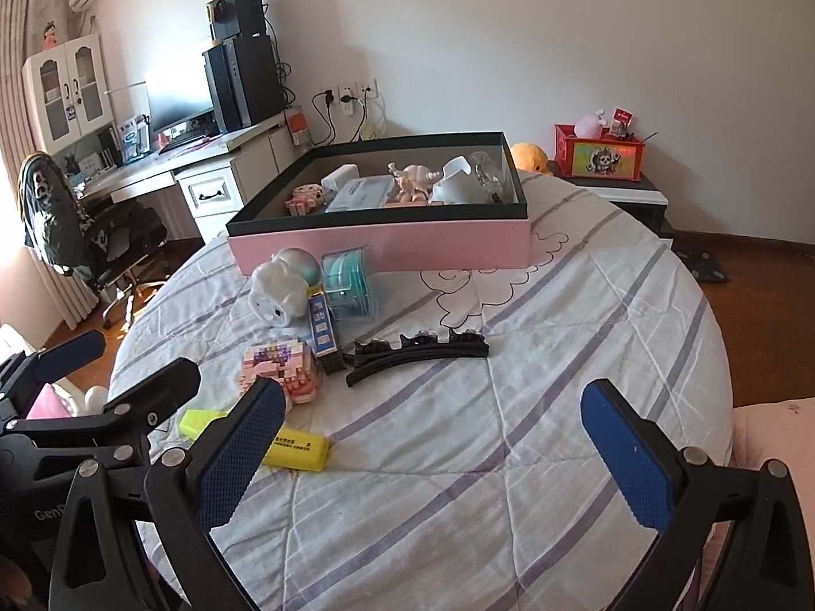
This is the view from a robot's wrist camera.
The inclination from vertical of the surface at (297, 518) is 90 degrees.
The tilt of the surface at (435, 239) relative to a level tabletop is 89 degrees.
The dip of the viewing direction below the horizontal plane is 40 degrees.
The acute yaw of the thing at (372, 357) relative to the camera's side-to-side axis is 8 degrees.
